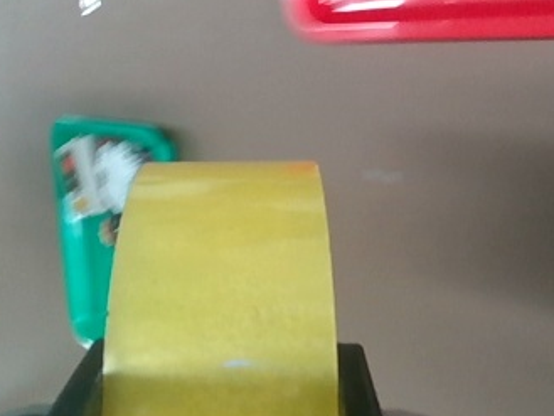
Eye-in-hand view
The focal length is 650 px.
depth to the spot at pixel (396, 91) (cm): 53.3
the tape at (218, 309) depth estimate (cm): 13.6
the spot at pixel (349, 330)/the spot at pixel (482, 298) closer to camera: spot at pixel (482, 298)
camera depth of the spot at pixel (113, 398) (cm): 13.6
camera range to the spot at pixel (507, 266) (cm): 50.4
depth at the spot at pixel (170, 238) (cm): 14.6
